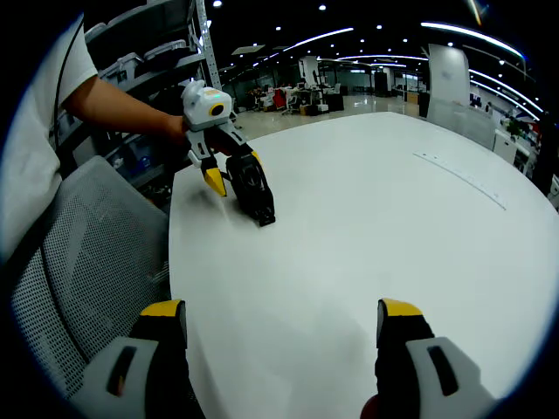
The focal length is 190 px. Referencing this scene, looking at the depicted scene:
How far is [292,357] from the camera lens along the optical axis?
0.412 ft

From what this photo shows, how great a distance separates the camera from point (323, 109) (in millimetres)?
4069

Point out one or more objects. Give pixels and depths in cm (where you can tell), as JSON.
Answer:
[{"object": "tape measure", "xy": [253, 188], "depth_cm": 24.9}, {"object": "grey mesh chair", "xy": [79, 253]}]

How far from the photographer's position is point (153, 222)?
11.21 inches

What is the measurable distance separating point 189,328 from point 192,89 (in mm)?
327

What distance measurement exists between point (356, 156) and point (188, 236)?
38.6cm

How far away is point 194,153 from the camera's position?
0.269 m

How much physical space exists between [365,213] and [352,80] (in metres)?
6.748

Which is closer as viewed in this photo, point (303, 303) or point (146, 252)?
point (303, 303)

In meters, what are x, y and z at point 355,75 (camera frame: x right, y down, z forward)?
(2.442, -4.753, 4.574)

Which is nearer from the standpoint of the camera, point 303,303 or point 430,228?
point 303,303

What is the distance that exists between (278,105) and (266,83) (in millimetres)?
1468

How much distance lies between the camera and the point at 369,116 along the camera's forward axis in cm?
73.4

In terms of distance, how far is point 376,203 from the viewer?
0.845 feet

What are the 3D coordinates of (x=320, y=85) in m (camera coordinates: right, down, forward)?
(1.020, -3.564, 4.097)

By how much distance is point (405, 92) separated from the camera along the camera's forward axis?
4.046 metres

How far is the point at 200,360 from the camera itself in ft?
0.410

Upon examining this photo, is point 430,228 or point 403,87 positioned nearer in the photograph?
point 430,228
